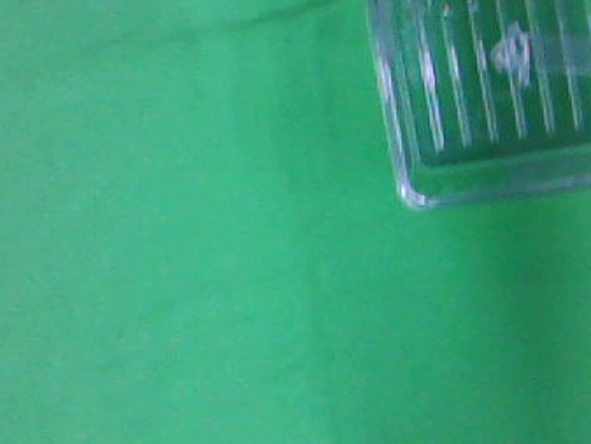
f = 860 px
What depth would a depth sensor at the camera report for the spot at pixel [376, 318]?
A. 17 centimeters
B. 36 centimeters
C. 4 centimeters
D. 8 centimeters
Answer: B. 36 centimeters
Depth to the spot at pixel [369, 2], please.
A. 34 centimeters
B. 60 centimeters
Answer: A. 34 centimeters
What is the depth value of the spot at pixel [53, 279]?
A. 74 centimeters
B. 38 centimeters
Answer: B. 38 centimeters
